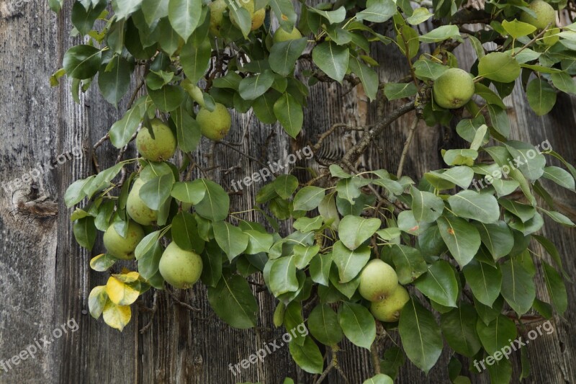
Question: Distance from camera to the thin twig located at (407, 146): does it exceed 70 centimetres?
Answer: yes

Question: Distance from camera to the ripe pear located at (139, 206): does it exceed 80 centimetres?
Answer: yes

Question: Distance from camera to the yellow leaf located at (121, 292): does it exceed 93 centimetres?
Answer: yes

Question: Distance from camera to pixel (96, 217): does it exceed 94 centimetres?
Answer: yes

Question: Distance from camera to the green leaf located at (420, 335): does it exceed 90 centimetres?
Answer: yes

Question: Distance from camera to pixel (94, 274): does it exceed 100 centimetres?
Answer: yes

